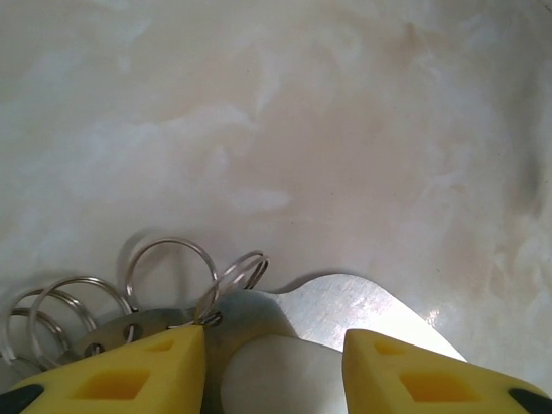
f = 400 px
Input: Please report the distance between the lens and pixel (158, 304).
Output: 10.0 centimetres
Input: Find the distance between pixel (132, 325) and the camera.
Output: 9.5 centimetres
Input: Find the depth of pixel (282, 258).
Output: 11.2 centimetres
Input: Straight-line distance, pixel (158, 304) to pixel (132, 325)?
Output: 0.8 centimetres
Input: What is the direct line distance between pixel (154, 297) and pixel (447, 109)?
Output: 11.8 centimetres
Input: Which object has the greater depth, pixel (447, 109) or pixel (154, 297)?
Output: Pixel (447, 109)
